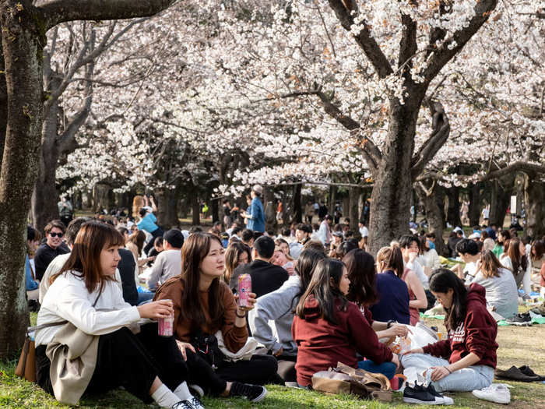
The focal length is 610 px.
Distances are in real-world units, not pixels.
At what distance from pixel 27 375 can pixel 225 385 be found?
147 centimetres

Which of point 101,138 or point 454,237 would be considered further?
point 101,138

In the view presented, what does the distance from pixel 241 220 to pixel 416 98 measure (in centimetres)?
1893

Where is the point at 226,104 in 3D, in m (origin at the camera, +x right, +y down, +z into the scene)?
(-1.81, -3.93, 23.73)

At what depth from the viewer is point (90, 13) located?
17.8 ft

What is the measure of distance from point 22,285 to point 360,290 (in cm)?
311

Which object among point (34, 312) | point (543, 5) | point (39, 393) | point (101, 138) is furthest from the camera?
point (101, 138)

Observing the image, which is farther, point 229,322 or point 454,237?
point 454,237

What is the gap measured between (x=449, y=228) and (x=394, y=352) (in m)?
34.7

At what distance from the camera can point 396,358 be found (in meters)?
5.60

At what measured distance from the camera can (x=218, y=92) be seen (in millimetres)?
22797

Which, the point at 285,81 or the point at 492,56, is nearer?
the point at 285,81

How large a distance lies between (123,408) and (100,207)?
4906 cm

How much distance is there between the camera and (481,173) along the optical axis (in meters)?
16.2

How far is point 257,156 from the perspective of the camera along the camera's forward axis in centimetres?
2942

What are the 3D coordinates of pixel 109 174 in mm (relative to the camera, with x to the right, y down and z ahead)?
(-8828, -1601, 32812)

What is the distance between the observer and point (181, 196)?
40.4 meters

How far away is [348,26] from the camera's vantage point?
11.4 meters

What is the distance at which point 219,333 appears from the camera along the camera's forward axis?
16.5 ft

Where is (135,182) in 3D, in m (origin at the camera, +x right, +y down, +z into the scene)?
(-7.16, -1.14, 31.75)

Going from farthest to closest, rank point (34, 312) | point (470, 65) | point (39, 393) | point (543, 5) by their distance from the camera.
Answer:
point (470, 65), point (543, 5), point (34, 312), point (39, 393)

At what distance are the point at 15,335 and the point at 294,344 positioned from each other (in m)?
2.63

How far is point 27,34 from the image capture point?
207 inches
